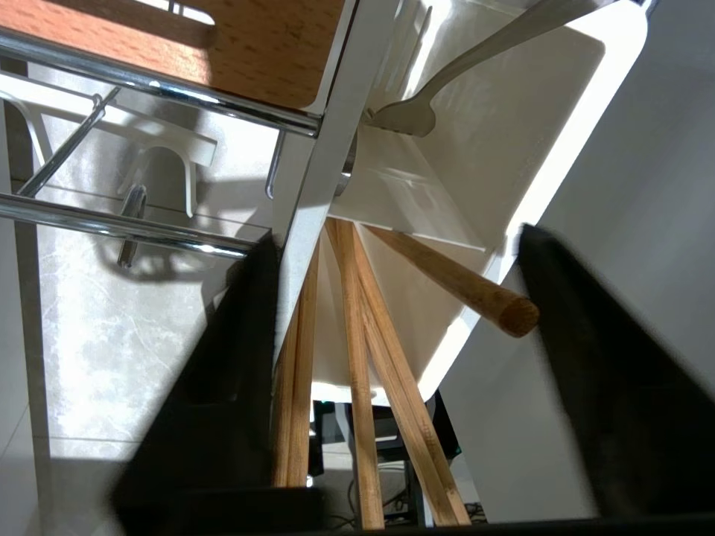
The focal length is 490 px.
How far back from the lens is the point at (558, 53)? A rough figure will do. 0.13 m
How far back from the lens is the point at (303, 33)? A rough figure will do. 0.11 m
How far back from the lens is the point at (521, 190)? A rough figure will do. 0.15 m
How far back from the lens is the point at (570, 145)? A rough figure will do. 0.14 m
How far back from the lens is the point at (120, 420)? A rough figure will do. 1.01 m
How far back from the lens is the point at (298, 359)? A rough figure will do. 0.18 m
